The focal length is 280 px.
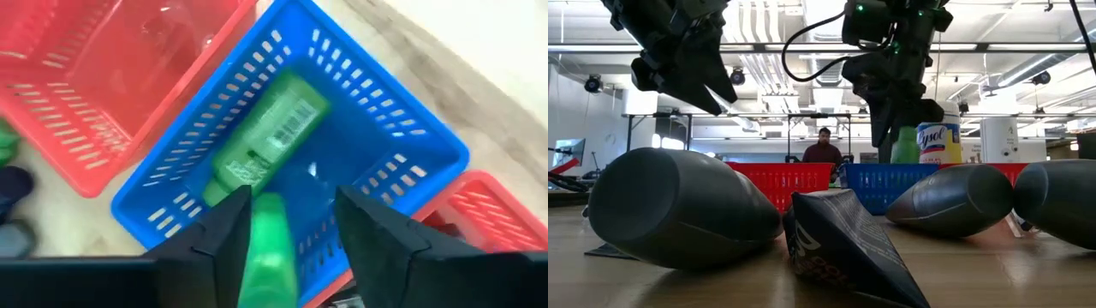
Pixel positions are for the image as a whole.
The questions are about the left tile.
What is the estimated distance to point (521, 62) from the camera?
0.531ft

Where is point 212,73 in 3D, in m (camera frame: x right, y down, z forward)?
(-0.029, -0.039, 0.136)

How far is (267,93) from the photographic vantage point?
0.162 m

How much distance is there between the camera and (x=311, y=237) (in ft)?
0.592

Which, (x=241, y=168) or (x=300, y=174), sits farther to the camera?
(x=300, y=174)

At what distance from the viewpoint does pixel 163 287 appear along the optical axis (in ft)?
0.123

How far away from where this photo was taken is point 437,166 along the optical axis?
0.133m

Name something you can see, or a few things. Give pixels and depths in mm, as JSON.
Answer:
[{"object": "blue basket", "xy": [402, 128], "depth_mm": 150}]

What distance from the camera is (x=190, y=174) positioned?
0.203m

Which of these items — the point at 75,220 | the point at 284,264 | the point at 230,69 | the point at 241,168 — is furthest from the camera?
the point at 75,220

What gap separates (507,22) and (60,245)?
1.191 feet

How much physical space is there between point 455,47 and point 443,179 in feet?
0.304

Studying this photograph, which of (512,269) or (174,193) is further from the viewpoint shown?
(174,193)

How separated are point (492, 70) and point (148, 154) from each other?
0.671ft

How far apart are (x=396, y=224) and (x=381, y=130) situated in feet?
0.371

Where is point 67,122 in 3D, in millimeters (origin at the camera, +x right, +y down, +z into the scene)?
(-135, -20, 180)

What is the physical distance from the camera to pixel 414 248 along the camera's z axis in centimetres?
6.0

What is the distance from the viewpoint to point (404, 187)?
14.2 centimetres
